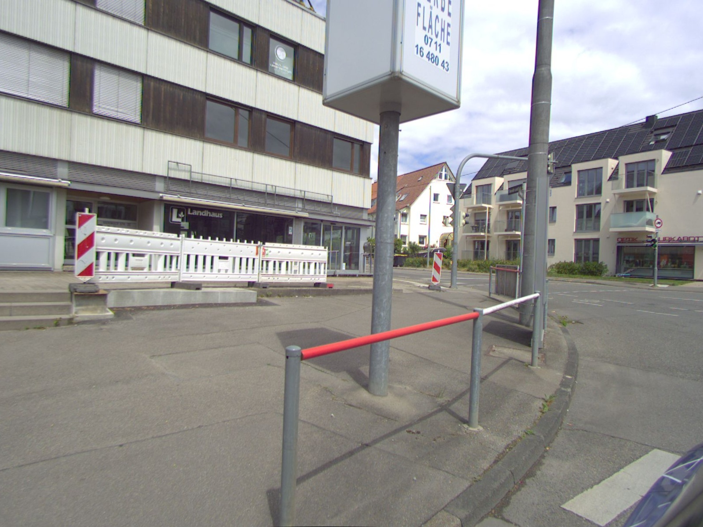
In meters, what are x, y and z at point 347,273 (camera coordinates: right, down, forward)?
(-0.20, 0.43, 18.88)

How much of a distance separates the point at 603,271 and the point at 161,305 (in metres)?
34.0

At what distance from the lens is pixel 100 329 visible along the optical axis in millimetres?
6289

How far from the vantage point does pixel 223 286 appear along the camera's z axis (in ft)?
32.5

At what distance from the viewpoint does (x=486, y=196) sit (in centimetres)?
4454

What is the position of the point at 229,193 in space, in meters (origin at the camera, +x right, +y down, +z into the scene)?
(-4.44, -2.43, 15.56)

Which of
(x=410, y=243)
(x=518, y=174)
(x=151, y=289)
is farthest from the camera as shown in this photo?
(x=410, y=243)

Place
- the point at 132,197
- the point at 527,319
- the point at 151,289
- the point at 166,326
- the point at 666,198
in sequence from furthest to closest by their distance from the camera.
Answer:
1. the point at 666,198
2. the point at 132,197
3. the point at 527,319
4. the point at 151,289
5. the point at 166,326

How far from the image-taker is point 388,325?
7884 millimetres

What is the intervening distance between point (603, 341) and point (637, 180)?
3181cm

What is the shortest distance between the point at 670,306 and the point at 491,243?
31518 millimetres

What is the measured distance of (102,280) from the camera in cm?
752

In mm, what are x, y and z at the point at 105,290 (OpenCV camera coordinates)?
(-4214, 453, 7228)

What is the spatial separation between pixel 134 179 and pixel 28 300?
755 centimetres

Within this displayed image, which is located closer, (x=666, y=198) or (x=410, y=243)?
(x=666, y=198)

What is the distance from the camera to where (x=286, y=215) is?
17460mm

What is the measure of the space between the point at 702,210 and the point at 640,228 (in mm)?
3725

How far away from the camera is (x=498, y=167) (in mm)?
46975

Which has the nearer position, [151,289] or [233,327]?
[233,327]

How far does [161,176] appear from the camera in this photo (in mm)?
13891

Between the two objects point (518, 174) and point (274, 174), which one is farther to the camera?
point (518, 174)

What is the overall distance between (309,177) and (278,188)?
1.66 metres

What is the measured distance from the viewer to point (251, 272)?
10.7 metres
